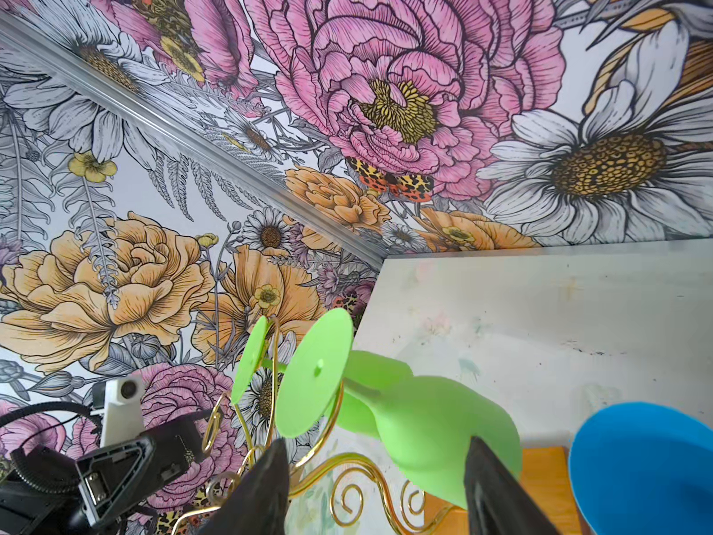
For the spot at (632,54) versus the spot at (334,195), the deeper object is the spot at (334,195).
In the real scene, the spot at (334,195) and the spot at (107,357) are separated by 57 cm, point to point.
The spot at (254,144) appears at a camera distance of 63 cm.
